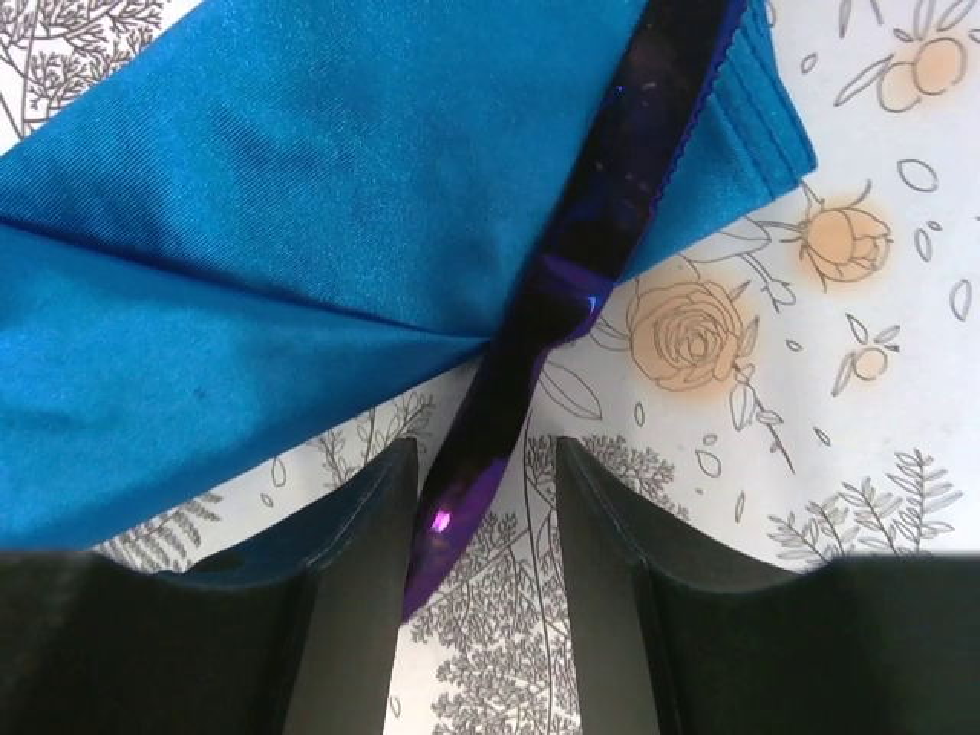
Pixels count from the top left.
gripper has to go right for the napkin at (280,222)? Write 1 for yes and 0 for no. 0
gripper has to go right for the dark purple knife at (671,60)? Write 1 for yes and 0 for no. 1
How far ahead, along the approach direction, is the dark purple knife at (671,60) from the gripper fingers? 3.6 centimeters
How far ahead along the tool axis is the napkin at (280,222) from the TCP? 2.6 centimeters
